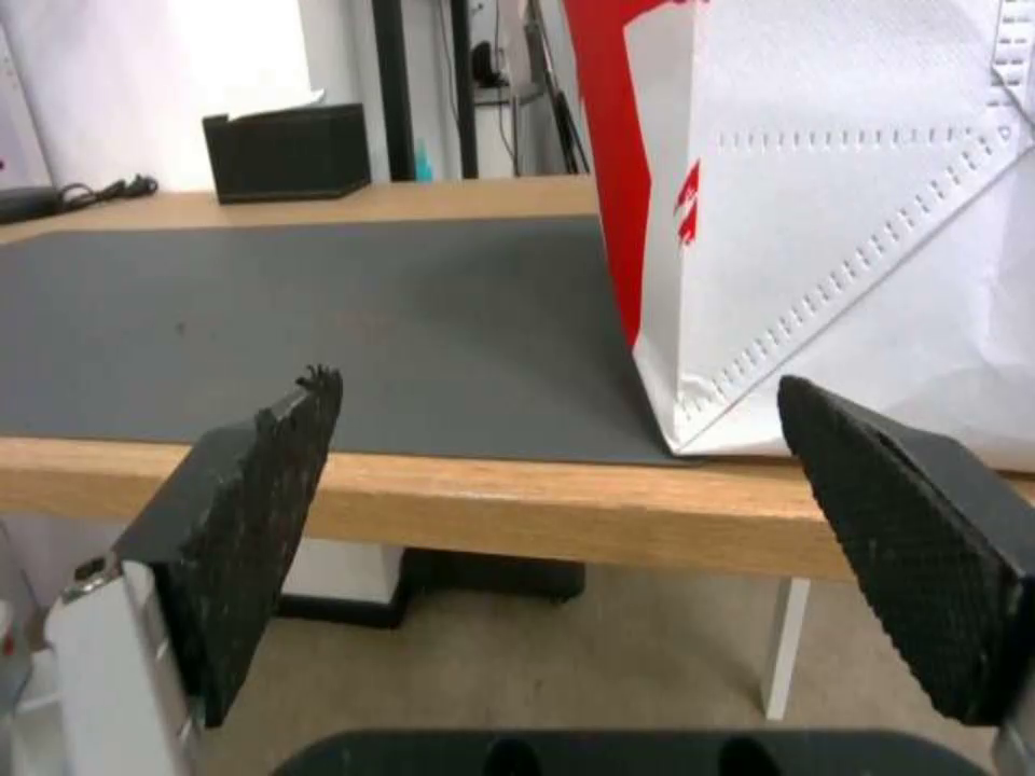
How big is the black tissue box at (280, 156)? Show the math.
True span ≈ 22.5 cm
Edges: (212, 163), (366, 148)
Span in pixels = √((366 - 212)² + (163 - 148)²) = 155 px
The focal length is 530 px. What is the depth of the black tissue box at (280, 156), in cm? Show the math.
Distance from the camera = focal length × true span / span in pixels = 530 × 22.5 / 155 = 76.9 cm
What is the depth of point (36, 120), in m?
0.927
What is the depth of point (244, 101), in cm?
87.0
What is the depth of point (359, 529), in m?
0.268
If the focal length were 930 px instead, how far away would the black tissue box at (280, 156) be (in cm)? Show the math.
Distance from the camera = focal length × true span / span in pixels = 930 × 22.5 / 155 = 135.0 cm
